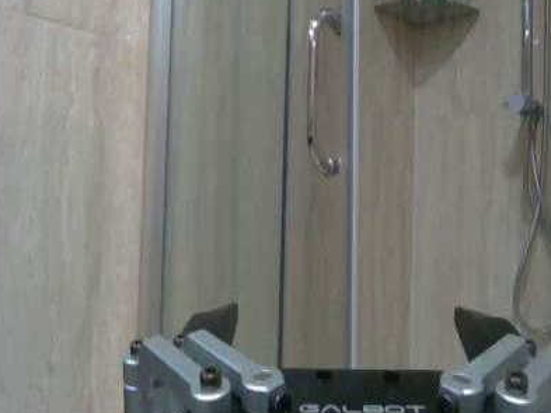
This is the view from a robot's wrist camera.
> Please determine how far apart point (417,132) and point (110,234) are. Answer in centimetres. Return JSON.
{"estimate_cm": 88.6}
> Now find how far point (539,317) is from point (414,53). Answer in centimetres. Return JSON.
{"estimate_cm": 65.3}
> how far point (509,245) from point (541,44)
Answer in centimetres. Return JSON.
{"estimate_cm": 39.3}
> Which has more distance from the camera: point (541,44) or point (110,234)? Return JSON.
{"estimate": "point (541,44)"}
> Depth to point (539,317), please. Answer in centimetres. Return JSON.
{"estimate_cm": 106.1}
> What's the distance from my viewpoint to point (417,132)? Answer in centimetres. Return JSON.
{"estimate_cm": 133.1}
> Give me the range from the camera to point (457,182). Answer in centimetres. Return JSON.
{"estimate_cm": 122.7}
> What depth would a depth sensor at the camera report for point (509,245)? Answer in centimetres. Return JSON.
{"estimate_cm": 111.7}
